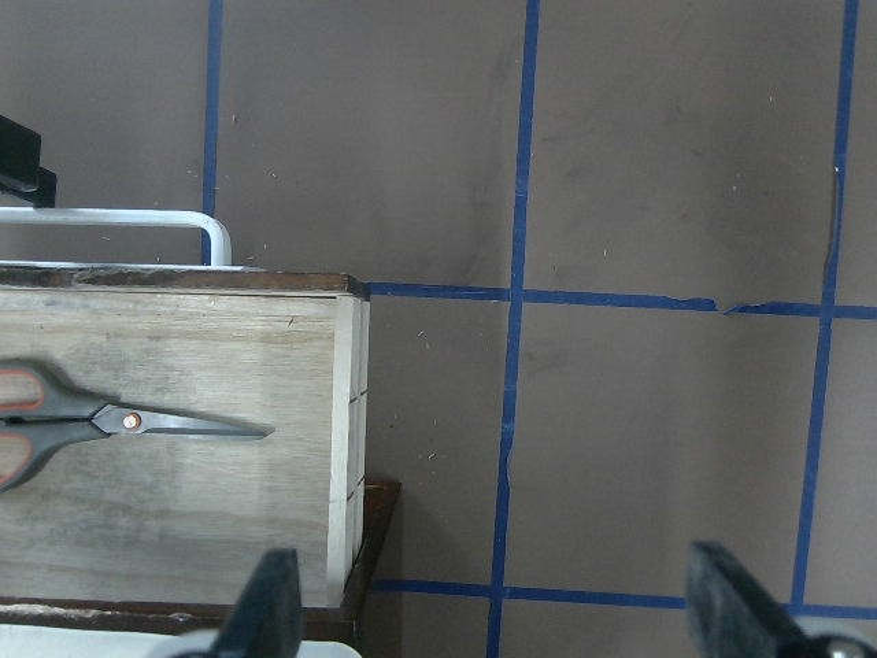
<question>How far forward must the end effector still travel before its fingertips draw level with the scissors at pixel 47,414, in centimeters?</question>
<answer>Still 21.6 cm.</answer>
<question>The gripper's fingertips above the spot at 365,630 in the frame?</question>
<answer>Yes.</answer>
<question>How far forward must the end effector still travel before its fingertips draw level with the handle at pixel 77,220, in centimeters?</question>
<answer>Still 21.7 cm.</answer>
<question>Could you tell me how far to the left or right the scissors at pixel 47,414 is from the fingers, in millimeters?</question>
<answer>Close to 249 mm left.</answer>
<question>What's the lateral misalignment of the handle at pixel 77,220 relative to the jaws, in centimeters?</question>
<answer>22.5 cm left or so.</answer>
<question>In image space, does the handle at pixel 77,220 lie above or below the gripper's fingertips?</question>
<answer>The handle at pixel 77,220 appears above the gripper's fingertips in the picture.</answer>
